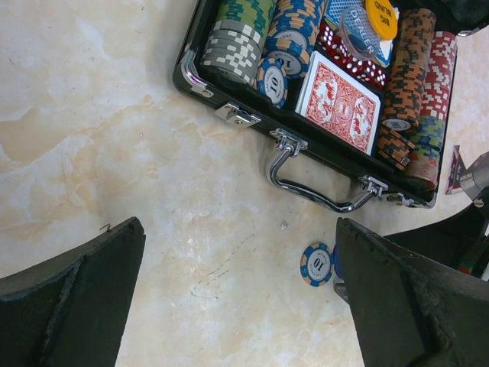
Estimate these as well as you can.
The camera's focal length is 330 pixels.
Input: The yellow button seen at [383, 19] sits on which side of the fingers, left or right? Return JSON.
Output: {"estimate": "right"}
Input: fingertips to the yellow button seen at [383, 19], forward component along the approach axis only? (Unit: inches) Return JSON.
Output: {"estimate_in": 9.5}
